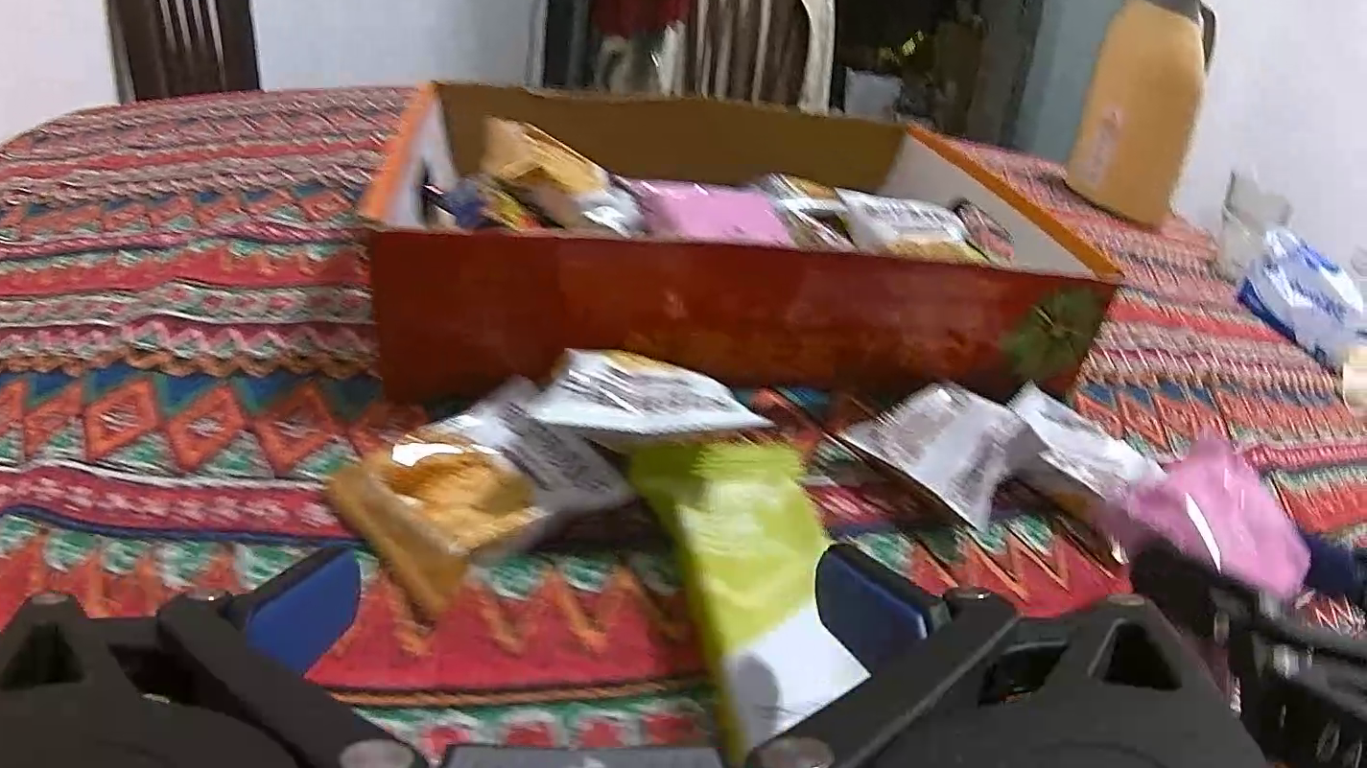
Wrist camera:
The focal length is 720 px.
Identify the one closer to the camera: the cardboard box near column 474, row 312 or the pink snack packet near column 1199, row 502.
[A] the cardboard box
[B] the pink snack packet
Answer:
B
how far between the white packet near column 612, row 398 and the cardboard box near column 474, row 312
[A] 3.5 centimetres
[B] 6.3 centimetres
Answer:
B
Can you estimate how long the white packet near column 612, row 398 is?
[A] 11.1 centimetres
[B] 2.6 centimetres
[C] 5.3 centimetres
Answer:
C
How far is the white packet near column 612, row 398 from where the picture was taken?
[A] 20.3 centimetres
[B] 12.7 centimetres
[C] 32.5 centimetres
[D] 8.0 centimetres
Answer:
A
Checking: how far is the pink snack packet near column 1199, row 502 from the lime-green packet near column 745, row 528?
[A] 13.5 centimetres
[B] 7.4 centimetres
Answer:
A
